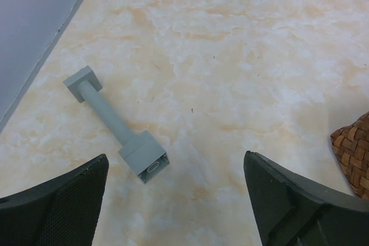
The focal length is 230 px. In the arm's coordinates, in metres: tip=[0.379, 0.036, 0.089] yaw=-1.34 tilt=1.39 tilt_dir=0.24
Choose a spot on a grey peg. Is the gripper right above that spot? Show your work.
Grey peg: pixel (117, 126)
Spot straight below the gripper: (184, 188)
Gap right in the picture ≈ -0.061 m
Gap up in the picture ≈ 0.053 m
Picture right, in the arm's axes = (cos(yaw), sin(yaw)) = (cos(-1.34), sin(-1.34)) = (0.229, -0.973)
Picture up, in the arm's axes = (-sin(yaw), cos(yaw)) = (0.973, 0.229)
Move = gap right × picture right + gap up × picture up = -0.061 × (0.229, -0.973) + 0.053 × (0.973, 0.229) = (0.038, 0.071) m
Target = tip + move = (0.379, 0.036) + (0.038, 0.071) = (0.417, 0.107) m
Length of the move = √(0.038² + 0.071²) = 0.081 m
Lined up (within 0.02 m)? 0.081 ≥ 0.02, so no
